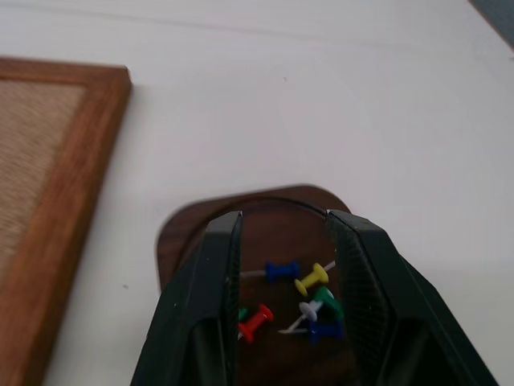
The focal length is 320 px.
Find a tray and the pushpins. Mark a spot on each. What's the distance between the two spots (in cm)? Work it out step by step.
Tray: pixel (173, 242), depth ≈ 12.6 cm
Pushpins: pixel (309, 281), depth ≈ 13.2 cm
Offset in the image plane ≈ 5.8 cm
Depth offset = 13.2 - 12.6 = 0.6 cm
Distance = √(offset in the image plane² + depth offset²) = √(5.8² + 0.6²) = 5.8 cm
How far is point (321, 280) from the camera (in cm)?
13.3
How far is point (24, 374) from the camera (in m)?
0.099
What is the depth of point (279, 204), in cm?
14.9
